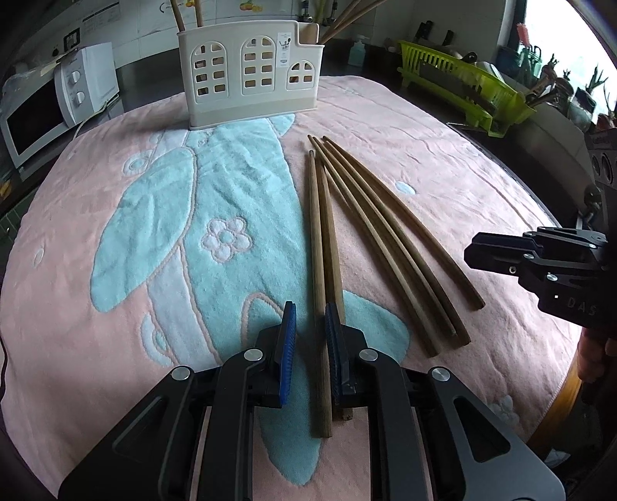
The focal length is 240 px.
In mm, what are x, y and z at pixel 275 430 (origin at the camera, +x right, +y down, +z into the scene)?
(-18, 92, 95)

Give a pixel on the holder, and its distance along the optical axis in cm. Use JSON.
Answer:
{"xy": [251, 73], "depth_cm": 23.5}

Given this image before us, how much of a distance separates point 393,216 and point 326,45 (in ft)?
3.765

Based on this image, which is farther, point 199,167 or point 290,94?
point 290,94

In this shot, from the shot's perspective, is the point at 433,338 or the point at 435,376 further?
the point at 433,338

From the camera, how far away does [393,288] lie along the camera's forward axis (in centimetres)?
15.2

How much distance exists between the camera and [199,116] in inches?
10.06

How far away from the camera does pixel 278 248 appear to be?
0.162 metres

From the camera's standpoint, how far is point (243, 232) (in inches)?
6.60

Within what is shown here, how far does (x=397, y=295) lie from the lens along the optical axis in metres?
0.149

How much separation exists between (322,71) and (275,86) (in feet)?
1.642

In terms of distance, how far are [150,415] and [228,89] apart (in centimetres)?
32.6

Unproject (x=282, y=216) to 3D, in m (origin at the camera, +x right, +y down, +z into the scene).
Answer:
(-0.022, -0.025, 0.181)

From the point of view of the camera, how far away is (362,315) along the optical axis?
13.8cm

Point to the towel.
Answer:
[116,347]

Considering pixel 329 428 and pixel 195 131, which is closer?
pixel 329 428

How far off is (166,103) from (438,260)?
1.732ft

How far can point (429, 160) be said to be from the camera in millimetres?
263

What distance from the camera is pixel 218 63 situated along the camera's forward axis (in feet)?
0.681
